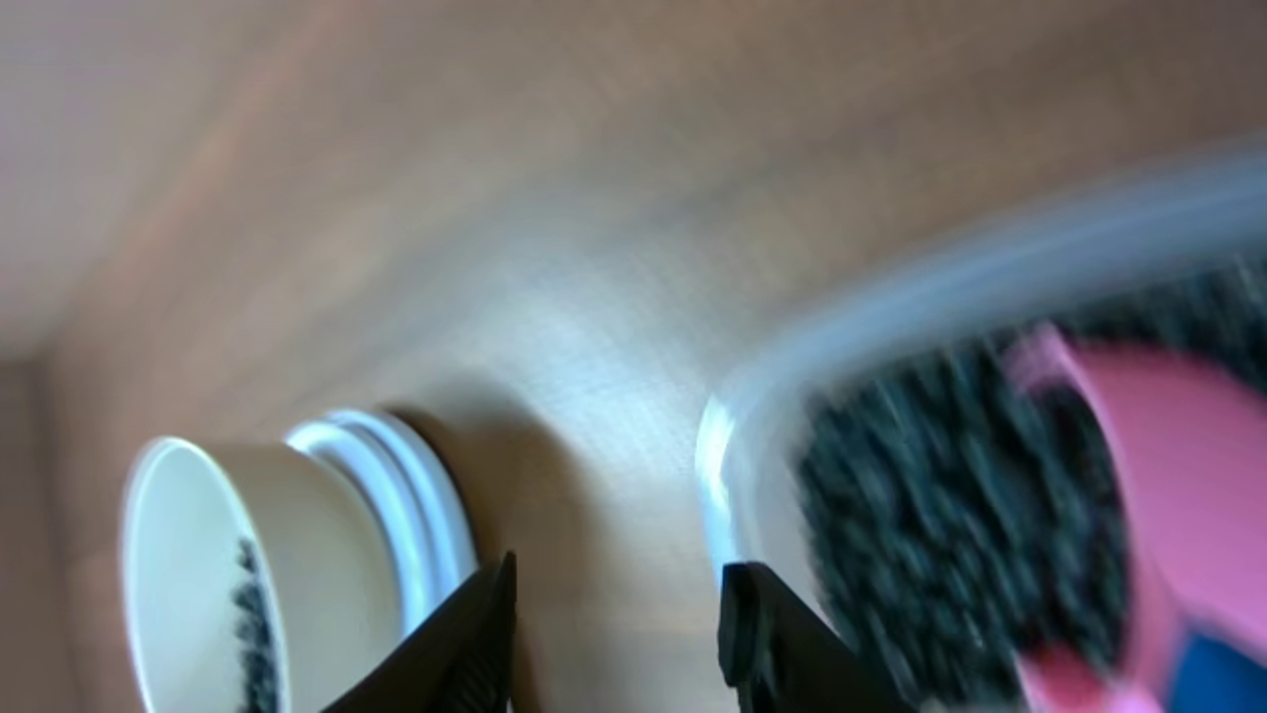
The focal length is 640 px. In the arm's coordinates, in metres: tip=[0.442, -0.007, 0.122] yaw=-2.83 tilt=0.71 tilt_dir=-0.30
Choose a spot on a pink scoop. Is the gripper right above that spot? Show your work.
Pink scoop: pixel (1180, 416)
Spot straight below the gripper: (823, 477)
Gap right in the picture ≈ 0.071 m
Gap up in the picture ≈ 0.022 m
Picture right, in the arm's axes = (cos(yaw), sin(yaw)) = (cos(-2.83), sin(-2.83)) = (-0.952, -0.307)
Picture up, in the arm's axes = (-sin(yaw), cos(yaw)) = (0.307, -0.952)
Move = gap right × picture right + gap up × picture up = 0.071 × (-0.952, -0.307) + 0.022 × (0.307, -0.952) = (-0.061, -0.043) m
Target = tip + move = (0.442, -0.007) + (-0.061, -0.043) = (0.381, -0.050) m
Length of the move = √((-0.061)² + (-0.043)²) = 0.075 m
Lined up (within 0.02 m)? 0.075 ≥ 0.02, so no
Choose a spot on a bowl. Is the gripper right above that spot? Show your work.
Bowl: pixel (230, 482)
Spot straight below the gripper: (823, 477)
Gap right in the picture ≈ -0.214 m
Gap up in the picture ≈ -0.024 m
Picture right, in the arm's axes = (cos(yaw), sin(yaw)) = (cos(-2.83), sin(-2.83)) = (-0.952, -0.307)
Picture up, in the arm's axes = (-sin(yaw), cos(yaw)) = (0.307, -0.952)
Move = gap right × picture right + gap up × picture up = -0.214 × (-0.952, -0.307) + (-0.024) × (0.307, -0.952) = (0.196, 0.089) m
Target = tip + move = (0.442, -0.007) + (0.196, 0.089) = (0.638, 0.082) m
Length of the move = √(0.196² + 0.089²) = 0.215 m
Lined up (within 0.02 m)? 0.215 ≥ 0.02, so no
